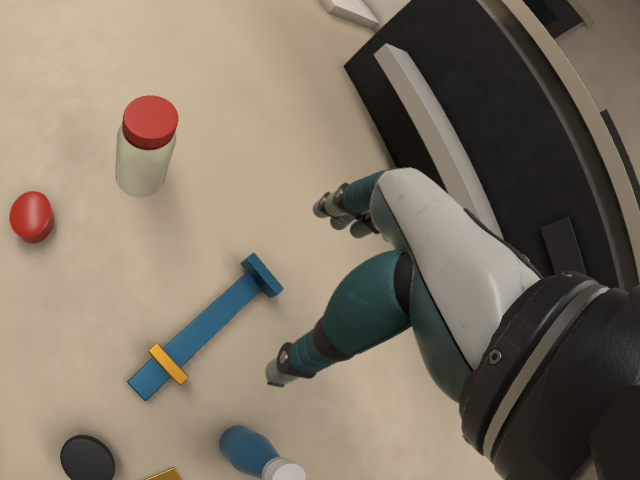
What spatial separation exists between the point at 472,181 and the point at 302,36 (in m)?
0.544

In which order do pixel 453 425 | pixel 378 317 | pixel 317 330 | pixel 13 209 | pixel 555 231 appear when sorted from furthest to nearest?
1. pixel 453 425
2. pixel 555 231
3. pixel 13 209
4. pixel 317 330
5. pixel 378 317

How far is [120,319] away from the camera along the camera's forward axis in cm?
28.4

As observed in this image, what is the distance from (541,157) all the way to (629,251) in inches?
18.12

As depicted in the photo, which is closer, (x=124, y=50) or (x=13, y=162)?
(x=13, y=162)

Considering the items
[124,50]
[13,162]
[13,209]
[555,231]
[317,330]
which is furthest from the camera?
[555,231]

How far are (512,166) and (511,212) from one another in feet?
0.284

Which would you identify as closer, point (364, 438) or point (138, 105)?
point (138, 105)

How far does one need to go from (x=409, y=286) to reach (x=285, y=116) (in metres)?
0.505

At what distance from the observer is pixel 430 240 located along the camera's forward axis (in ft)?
0.299

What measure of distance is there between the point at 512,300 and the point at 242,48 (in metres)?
0.645

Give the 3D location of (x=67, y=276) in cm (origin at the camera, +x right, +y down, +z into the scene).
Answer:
(-28.2, 4.1, 26.0)

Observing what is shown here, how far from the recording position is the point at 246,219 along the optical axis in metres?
0.419

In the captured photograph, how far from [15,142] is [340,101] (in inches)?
24.60

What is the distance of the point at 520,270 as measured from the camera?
0.236 feet

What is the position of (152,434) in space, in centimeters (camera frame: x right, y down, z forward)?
(-18.6, 21.6, 25.8)

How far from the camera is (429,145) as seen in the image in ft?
1.700

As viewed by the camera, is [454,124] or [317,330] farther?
[454,124]

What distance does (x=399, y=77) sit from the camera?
522mm

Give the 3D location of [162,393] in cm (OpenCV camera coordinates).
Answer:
(-17.7, 17.2, 28.3)

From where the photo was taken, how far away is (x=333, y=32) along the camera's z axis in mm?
760

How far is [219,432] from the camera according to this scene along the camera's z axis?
30.2cm

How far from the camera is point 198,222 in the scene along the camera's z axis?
376mm
